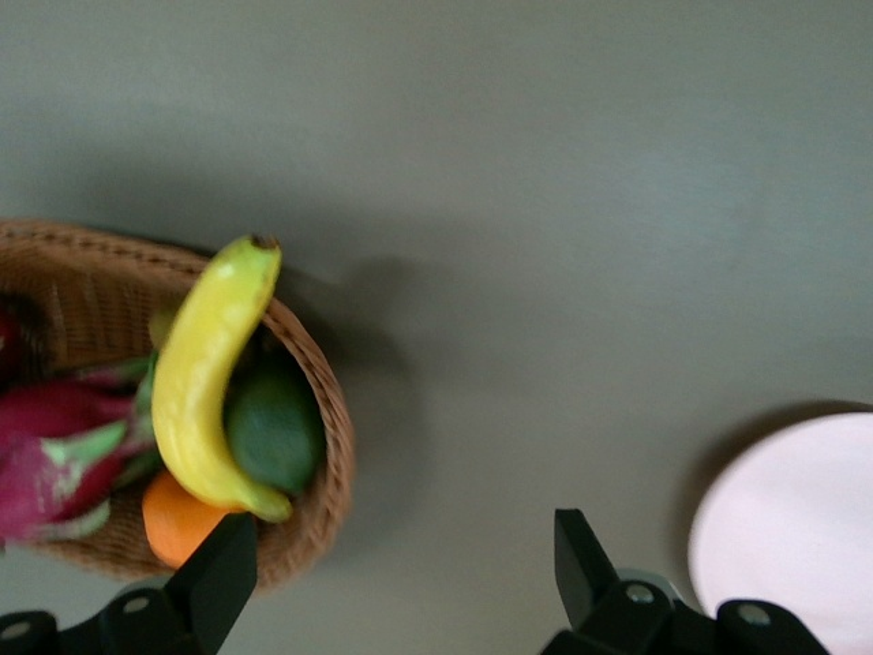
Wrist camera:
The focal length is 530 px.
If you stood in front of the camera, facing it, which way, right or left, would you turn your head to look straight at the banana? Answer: Right
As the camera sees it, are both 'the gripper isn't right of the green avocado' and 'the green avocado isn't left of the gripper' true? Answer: No
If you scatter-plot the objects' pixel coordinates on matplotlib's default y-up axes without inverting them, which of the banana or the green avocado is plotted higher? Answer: The green avocado
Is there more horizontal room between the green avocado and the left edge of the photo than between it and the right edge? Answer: No
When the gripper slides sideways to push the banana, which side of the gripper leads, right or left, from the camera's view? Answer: Left
